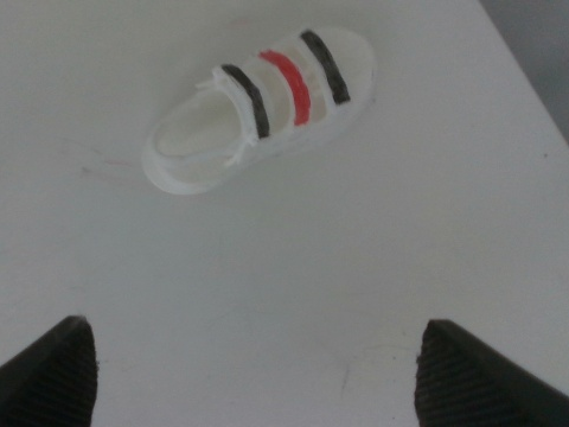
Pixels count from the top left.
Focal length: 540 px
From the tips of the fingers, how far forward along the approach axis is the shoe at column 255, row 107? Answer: Approx. 147 millimetres.
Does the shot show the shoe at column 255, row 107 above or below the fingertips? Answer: Above.
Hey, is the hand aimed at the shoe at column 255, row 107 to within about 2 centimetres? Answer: No.
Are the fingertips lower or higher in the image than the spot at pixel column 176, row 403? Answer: Higher.
